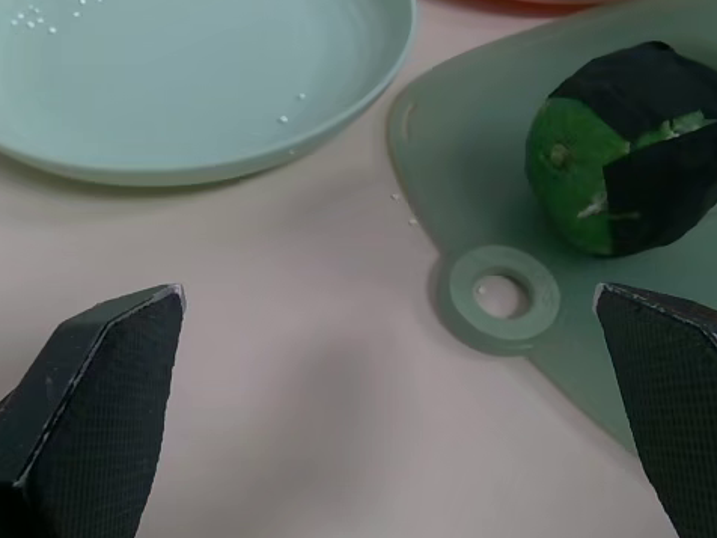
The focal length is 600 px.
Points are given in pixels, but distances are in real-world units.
[request] Give an estimate of the distance between the point at (295, 440) and the point at (648, 362).
[reply] 95 mm
[request] Are the camera and the point at (264, 305) more than 98 mm apart? (Y/N)
[reply] Y
[request] Can you tell how far the point at (295, 440) is from the camera?
[reply] 155 mm
[request] Depth of the point at (490, 56) from the viewer?
[reply] 258 mm
[request] is the point at (295, 253) closer than 310 mm to the camera
(Y/N)
[reply] Y
[request] The point at (648, 362): more than 40 mm from the lens or not? (Y/N)
[reply] Y
